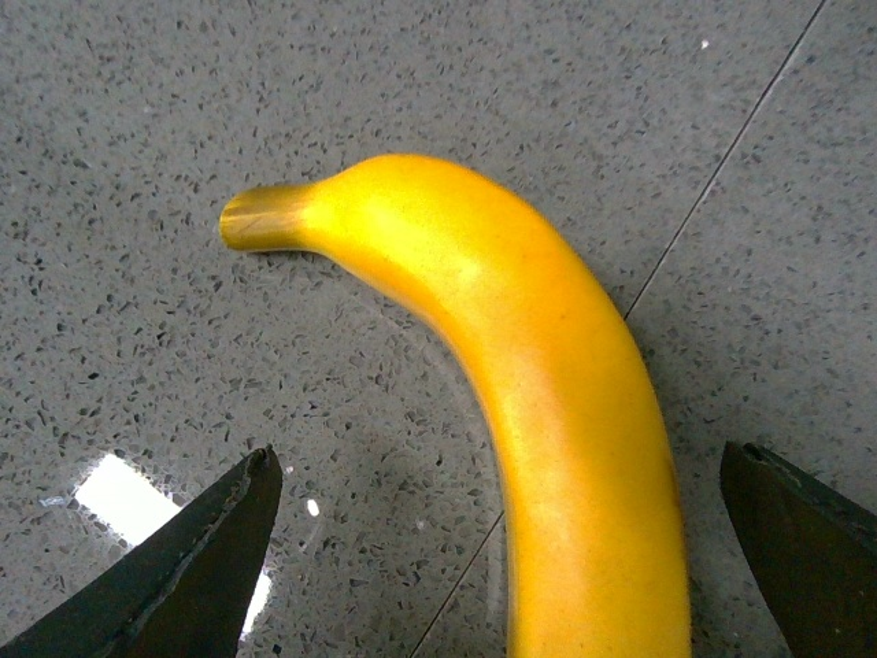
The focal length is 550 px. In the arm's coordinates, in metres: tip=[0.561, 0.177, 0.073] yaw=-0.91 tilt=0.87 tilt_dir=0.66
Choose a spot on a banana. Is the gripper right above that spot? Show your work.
Banana: pixel (548, 399)
Spot straight below the gripper: (471, 476)
Offset right in the picture: about 0.012 m
Offset up in the picture: about 0.011 m
Picture right, in the arm's axes = (cos(yaw), sin(yaw)) = (cos(-0.91), sin(-0.91)) = (0.614, -0.790)
Picture up, in the arm's axes = (-sin(yaw), cos(yaw)) = (0.790, 0.614)
Move = offset right * picture right + offset up * picture up = 0.012 * (0.614, -0.790) + 0.011 * (0.790, 0.614) = (0.016, -0.003) m
New position = tip + move = (0.561, 0.177) + (0.016, -0.003) = (0.577, 0.174) m
Length of the move = sqrt(0.016^2 + (-0.003)^2) = 0.016 m
Lined up (within 0.02 m)? 0.016 < 0.02, so yes
